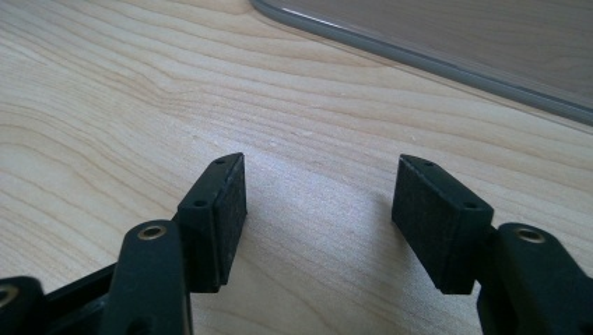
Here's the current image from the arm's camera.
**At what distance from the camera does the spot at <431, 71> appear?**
14.2 centimetres

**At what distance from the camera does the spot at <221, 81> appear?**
13.8 centimetres

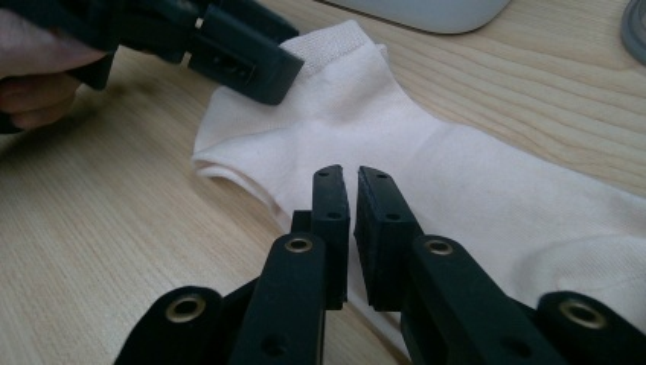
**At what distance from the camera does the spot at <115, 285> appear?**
12.7 centimetres

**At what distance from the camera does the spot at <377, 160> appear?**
11.8 centimetres

